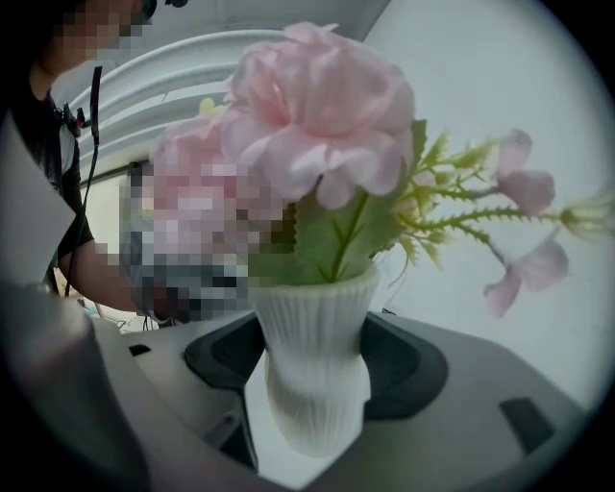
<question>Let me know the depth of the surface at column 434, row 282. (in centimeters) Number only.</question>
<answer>36.6</answer>
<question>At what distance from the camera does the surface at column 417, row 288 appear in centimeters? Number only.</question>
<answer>42.7</answer>
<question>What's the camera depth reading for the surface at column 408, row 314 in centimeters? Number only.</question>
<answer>45.1</answer>
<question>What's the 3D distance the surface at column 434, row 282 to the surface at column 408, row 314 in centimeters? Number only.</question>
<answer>17.0</answer>
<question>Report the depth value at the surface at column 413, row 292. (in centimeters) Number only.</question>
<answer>44.1</answer>
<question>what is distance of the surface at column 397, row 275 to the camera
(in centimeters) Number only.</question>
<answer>49.5</answer>
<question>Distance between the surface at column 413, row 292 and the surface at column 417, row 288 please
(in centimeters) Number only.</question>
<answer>2.3</answer>
